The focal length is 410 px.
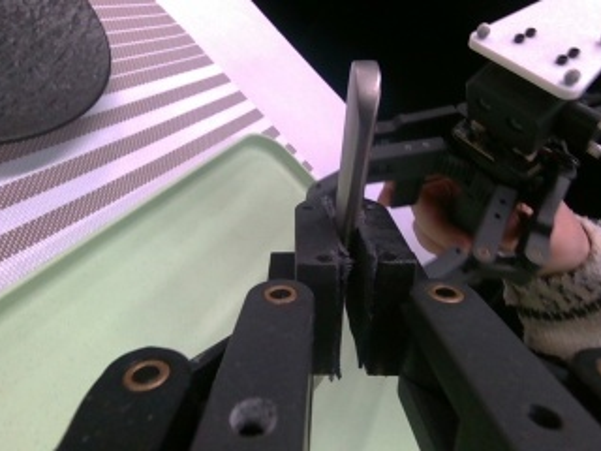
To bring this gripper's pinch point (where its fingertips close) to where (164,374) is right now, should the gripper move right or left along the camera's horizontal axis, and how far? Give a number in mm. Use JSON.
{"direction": "left", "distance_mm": 28}

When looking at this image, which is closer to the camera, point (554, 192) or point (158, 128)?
point (554, 192)

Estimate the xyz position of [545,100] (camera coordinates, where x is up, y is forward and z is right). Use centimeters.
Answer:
(5.5, 17.8, 10.7)

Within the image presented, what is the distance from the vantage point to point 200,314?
22.7cm

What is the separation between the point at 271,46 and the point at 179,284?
13.75 inches

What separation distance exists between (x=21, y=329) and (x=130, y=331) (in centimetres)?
4.6

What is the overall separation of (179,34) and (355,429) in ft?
1.16

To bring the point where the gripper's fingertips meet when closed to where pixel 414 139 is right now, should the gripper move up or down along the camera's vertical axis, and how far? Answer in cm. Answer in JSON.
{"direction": "up", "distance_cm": 5.4}

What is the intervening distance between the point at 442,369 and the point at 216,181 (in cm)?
25.1

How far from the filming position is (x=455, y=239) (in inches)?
9.48

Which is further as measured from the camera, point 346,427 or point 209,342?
point 346,427

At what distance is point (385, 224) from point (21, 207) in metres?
0.19

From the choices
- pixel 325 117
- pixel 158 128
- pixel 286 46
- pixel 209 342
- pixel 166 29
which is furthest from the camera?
pixel 286 46

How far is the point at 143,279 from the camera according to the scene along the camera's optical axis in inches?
8.50

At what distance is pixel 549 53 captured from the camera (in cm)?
17.1

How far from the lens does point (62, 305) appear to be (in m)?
0.18

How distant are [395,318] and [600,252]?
9.58 inches

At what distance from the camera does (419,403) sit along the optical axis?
7.5cm

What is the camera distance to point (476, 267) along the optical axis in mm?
178

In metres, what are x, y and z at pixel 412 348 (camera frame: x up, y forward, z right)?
(-0.024, 0.078, 0.021)

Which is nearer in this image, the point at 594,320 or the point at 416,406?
the point at 416,406

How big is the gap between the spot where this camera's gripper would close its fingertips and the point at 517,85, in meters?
0.14

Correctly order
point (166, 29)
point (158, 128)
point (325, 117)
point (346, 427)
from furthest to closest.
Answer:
1. point (325, 117)
2. point (166, 29)
3. point (158, 128)
4. point (346, 427)

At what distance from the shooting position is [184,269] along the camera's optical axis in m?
0.24

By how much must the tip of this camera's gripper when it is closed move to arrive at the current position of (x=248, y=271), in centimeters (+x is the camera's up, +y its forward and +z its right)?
(-2.4, 15.4, -4.3)

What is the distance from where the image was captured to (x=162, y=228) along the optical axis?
0.24m

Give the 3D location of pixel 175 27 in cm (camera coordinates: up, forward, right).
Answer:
(18.2, 36.9, -11.5)
